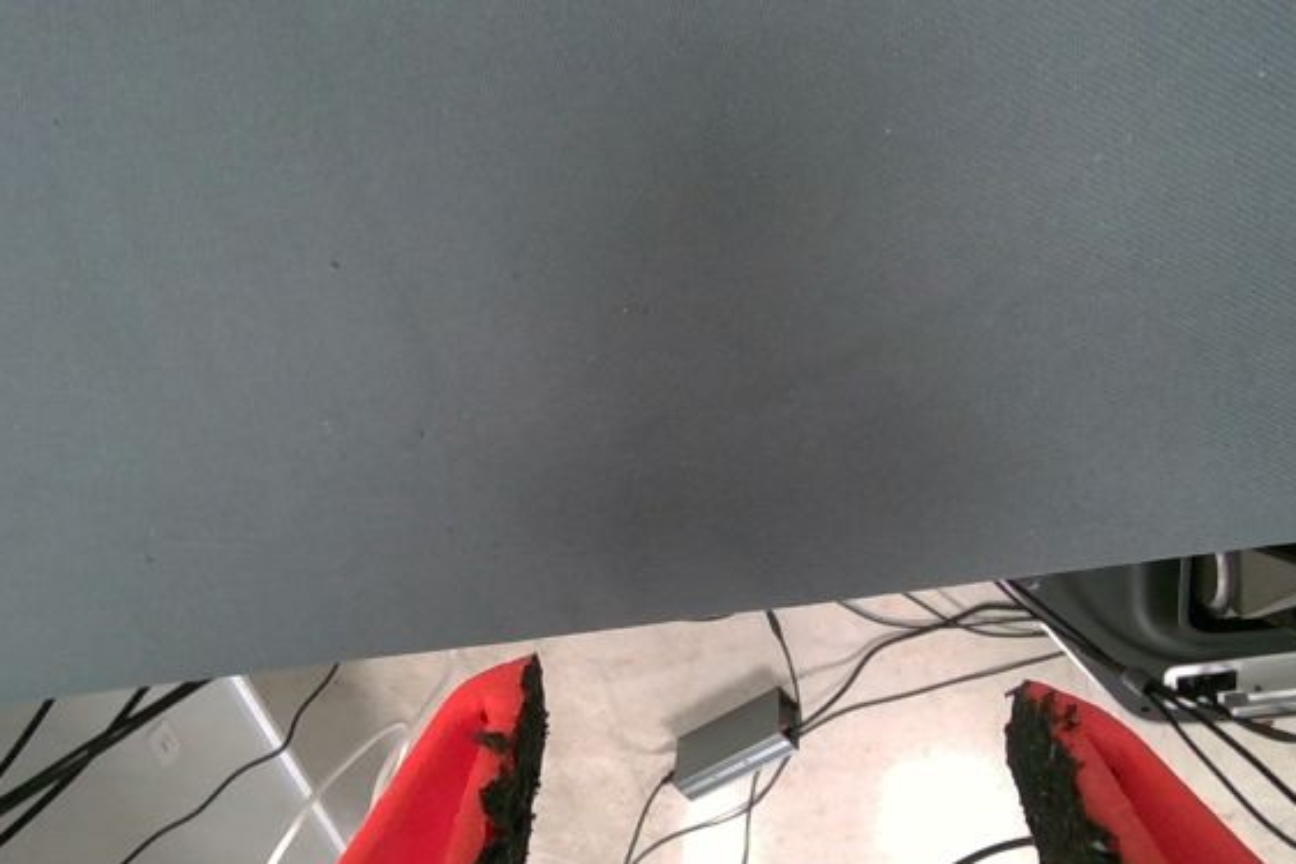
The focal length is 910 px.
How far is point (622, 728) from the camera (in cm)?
159.7
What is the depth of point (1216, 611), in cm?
85.9
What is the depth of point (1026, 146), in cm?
17.3
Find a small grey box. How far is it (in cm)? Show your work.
Pixel: (754, 733)
Edges: (676, 771), (797, 714)
Span in the image = sqrt((797 - 676)**2 + (771 - 714)**2) = 134 px
Physical span ~ 22.9 cm
Depth = focal length * physical span / span in the image = 910 * 22.9 / 134 = 155.5 cm
